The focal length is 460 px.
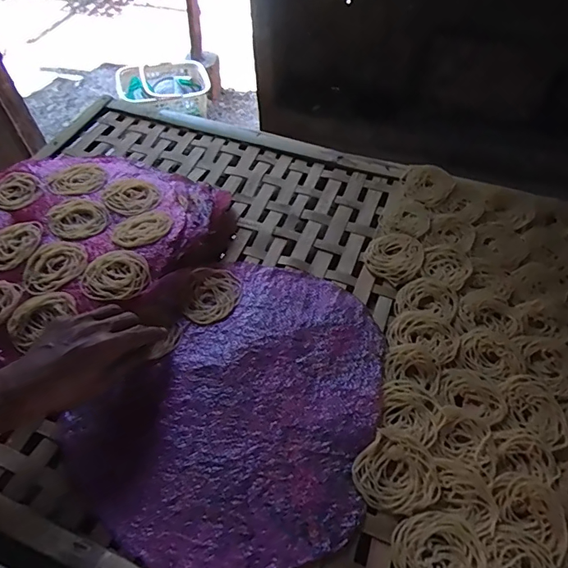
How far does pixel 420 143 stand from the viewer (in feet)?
3.359

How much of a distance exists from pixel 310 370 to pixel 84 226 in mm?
331

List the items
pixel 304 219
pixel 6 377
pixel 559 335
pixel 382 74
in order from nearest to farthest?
pixel 6 377
pixel 559 335
pixel 304 219
pixel 382 74

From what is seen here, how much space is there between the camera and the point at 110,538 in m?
0.401

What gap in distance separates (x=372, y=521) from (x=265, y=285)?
0.283 metres

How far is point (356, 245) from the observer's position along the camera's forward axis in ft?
1.974

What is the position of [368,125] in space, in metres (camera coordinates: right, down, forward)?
(0.189, -0.356, 1.027)

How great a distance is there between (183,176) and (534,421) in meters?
0.542

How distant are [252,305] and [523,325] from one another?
1.019ft

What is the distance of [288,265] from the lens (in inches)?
23.04

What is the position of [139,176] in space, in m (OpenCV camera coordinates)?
(-0.205, -0.151, 0.646)

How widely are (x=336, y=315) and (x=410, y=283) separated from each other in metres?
0.103

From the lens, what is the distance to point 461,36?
0.885 metres

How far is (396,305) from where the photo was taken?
548 mm

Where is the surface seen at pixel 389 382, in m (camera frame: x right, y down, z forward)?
(0.112, 0.104, 0.484)

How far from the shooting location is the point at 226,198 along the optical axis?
2.052ft

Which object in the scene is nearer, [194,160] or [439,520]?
[439,520]

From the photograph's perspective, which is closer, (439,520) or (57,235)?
(439,520)

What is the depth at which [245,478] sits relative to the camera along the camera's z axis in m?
0.430

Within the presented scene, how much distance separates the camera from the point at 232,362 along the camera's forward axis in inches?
19.74

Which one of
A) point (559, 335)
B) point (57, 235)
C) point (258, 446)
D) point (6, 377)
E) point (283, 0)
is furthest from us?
point (283, 0)

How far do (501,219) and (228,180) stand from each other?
383 mm

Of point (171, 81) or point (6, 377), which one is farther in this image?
point (171, 81)
